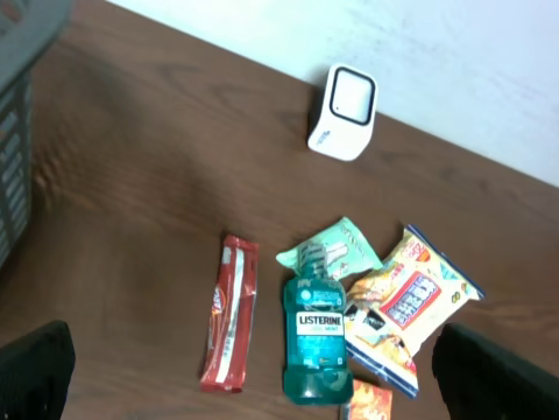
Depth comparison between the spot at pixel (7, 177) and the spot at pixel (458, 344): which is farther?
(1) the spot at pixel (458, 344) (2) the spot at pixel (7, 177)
2
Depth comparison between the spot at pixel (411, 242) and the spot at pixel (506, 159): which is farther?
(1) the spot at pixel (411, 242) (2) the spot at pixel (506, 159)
2
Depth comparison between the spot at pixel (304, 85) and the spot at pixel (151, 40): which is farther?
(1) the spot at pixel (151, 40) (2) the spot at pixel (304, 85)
2
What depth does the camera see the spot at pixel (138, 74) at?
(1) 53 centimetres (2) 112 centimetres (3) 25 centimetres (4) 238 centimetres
1
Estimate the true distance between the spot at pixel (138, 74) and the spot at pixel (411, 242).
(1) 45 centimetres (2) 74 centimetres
1
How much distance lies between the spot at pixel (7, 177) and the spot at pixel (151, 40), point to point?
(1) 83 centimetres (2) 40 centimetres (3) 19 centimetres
2
